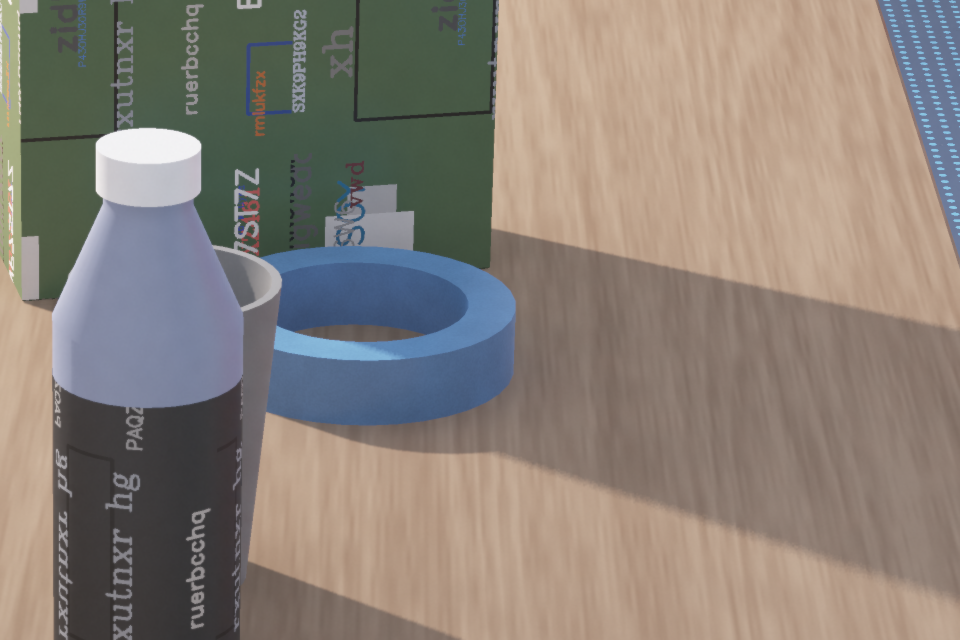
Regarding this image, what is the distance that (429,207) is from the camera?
1.655m

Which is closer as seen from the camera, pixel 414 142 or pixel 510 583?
pixel 510 583

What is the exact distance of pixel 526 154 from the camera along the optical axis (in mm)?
1791

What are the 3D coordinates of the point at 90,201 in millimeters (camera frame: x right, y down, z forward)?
(-141, -43, 1618)

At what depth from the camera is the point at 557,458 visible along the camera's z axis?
1.508 m

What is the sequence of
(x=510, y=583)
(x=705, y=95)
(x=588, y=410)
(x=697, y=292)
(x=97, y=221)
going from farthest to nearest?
(x=705, y=95) → (x=697, y=292) → (x=588, y=410) → (x=510, y=583) → (x=97, y=221)

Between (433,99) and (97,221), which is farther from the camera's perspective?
(433,99)

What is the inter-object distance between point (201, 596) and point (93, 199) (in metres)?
0.343

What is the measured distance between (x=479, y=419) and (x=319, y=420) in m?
0.055

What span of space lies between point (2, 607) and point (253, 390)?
10.4 centimetres

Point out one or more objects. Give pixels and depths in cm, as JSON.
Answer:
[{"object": "bottle", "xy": [147, 410], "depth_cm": 127.6}]

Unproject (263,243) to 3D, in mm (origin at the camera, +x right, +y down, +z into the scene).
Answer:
(-79, -28, 1642)

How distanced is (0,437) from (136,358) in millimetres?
251

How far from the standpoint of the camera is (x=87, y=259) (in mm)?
1279

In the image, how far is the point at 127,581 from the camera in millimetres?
1296

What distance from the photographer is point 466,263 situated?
1.667 meters

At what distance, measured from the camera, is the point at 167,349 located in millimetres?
1270

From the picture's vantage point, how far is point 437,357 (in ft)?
5.013
